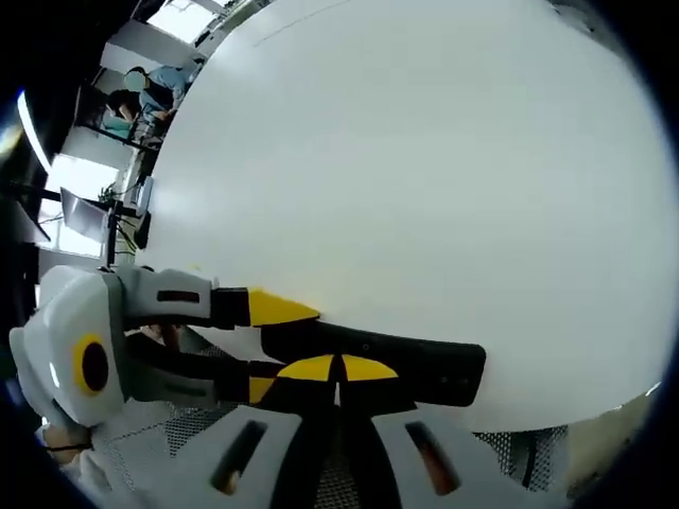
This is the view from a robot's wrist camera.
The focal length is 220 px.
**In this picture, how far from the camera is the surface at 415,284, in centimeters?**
12.7

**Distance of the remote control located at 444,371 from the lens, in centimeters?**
9.7

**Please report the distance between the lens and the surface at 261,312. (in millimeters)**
123

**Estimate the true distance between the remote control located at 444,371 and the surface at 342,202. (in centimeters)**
12.7

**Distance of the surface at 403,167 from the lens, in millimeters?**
138

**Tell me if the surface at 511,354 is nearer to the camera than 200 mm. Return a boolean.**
True

